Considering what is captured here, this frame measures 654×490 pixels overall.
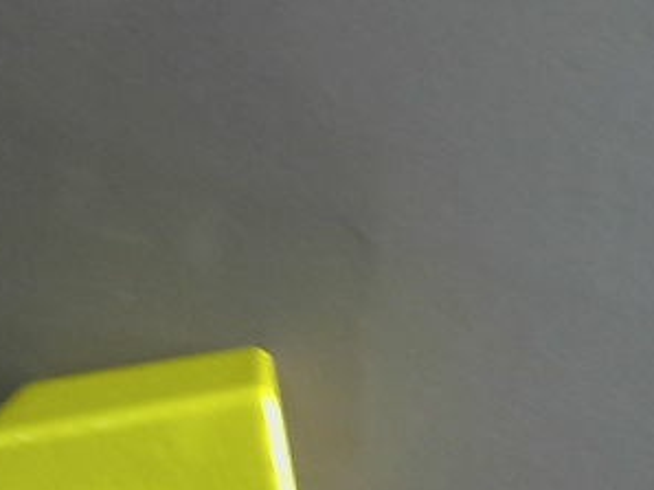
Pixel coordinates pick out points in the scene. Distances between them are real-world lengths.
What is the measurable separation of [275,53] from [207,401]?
0.078 metres

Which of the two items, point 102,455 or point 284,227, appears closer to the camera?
point 102,455

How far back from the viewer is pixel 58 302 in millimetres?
205

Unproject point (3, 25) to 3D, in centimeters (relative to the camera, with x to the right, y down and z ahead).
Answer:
(-6.5, -4.4, 20.1)

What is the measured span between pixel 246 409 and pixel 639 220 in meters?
0.099

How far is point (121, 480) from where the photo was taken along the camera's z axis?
0.518ft

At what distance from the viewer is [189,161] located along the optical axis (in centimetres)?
20.6

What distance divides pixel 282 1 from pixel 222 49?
0.051 ft

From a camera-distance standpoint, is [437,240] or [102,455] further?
[437,240]

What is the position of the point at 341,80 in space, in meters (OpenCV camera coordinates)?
(0.003, -0.033, 0.207)

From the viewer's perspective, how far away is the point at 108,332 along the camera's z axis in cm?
20.7

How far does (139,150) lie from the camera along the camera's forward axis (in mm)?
205

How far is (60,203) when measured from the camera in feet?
0.670

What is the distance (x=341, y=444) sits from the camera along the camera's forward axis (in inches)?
8.34

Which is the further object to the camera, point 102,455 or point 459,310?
point 459,310

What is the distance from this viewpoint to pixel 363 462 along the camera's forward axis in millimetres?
212

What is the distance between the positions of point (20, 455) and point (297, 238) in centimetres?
7.5

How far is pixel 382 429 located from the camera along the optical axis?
8.36 inches

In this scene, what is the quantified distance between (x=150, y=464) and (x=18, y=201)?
2.82 inches

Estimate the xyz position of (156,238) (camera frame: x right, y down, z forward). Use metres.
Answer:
(-0.035, -0.001, 0.206)

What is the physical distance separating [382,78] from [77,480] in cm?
10.0
